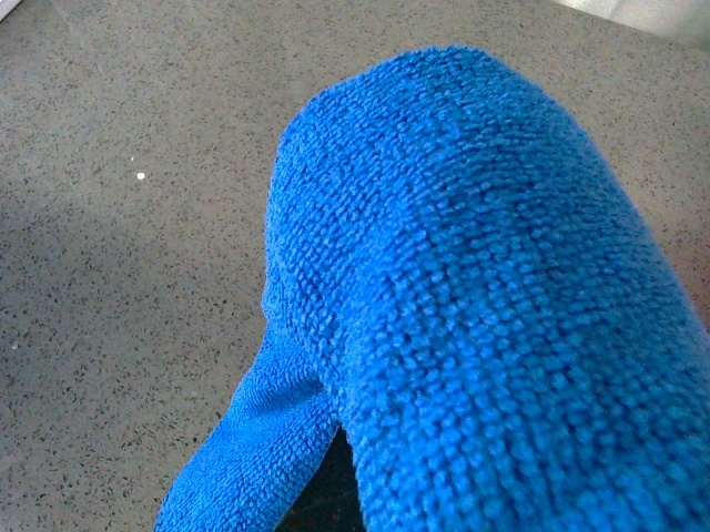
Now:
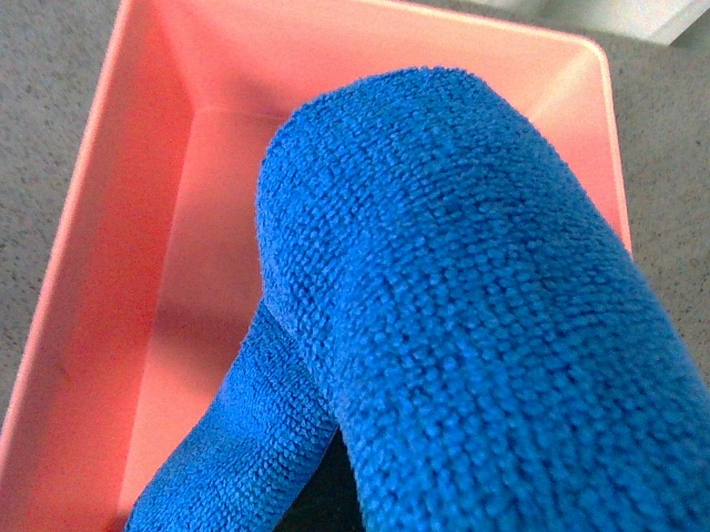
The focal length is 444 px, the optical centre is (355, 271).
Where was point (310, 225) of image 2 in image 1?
moved
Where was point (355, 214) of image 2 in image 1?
moved
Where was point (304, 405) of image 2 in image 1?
moved
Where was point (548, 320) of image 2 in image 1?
on the gripper
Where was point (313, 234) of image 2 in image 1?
moved
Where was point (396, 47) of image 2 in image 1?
out of view
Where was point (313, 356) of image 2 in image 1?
moved
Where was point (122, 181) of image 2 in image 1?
out of view
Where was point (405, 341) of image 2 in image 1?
moved
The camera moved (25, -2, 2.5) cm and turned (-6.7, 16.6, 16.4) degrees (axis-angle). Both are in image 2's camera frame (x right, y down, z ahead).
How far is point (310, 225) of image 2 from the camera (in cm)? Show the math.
In image 1: it moved, so can't triangulate
Depth by eye: about 7.7 cm
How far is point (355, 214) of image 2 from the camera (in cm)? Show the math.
In image 1: it moved, so can't triangulate
Depth by eye: about 7.4 cm
